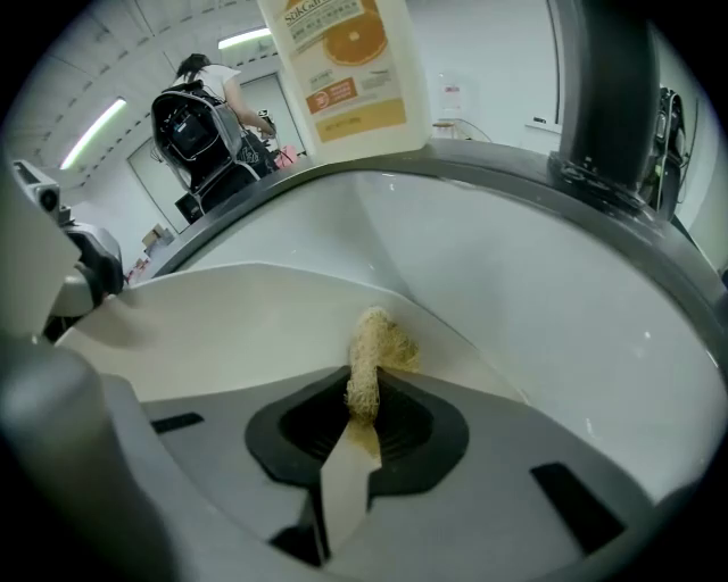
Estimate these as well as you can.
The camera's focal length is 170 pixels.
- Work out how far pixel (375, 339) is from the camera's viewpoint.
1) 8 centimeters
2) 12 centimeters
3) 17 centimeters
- 2) 12 centimeters
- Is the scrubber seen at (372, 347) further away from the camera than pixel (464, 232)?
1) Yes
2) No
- 1) Yes
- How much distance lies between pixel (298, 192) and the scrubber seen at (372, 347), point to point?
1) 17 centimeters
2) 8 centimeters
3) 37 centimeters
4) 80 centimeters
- 1) 17 centimeters
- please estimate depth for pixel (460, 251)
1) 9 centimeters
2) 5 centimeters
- 1) 9 centimeters
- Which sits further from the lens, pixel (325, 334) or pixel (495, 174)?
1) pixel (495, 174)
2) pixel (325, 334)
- 2) pixel (325, 334)
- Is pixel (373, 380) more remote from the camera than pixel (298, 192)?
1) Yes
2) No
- 2) No
